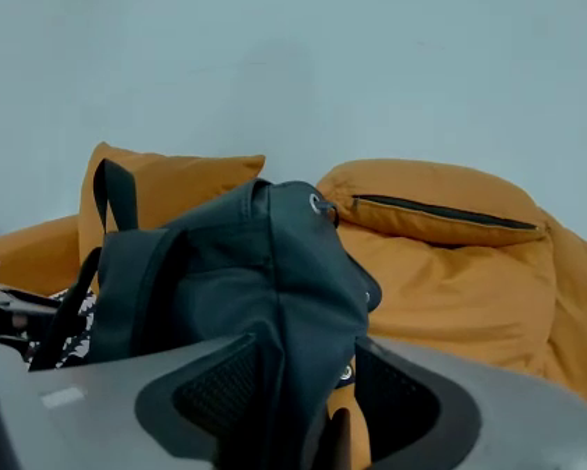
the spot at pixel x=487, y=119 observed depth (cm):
30
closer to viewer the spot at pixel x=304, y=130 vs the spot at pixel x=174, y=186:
spot at pixel x=174, y=186
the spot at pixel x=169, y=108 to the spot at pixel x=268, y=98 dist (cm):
30
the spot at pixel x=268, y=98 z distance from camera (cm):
42
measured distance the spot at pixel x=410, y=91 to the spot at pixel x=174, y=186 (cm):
46
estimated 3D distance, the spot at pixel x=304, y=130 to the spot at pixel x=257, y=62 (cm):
21
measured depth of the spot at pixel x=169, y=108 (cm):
49
